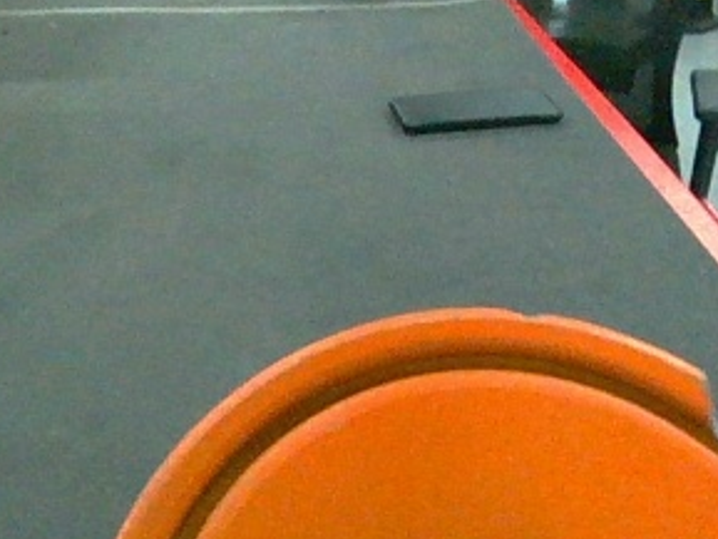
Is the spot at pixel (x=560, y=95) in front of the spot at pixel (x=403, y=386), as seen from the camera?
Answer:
No.
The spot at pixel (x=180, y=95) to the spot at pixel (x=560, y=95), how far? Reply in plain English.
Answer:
I'd say 42.8 cm.
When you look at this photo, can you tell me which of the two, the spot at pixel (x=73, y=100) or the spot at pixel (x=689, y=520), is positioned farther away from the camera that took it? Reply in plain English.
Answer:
The spot at pixel (x=73, y=100), by depth.
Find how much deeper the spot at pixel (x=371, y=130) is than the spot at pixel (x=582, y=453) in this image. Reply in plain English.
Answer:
Roughly 96.9 cm farther from the camera.
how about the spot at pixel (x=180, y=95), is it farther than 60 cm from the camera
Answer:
Yes.
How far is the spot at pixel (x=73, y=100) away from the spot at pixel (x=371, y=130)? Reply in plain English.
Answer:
About 34.7 cm.
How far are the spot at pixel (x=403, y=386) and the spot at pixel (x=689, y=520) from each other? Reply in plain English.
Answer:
roughly 2.2 cm
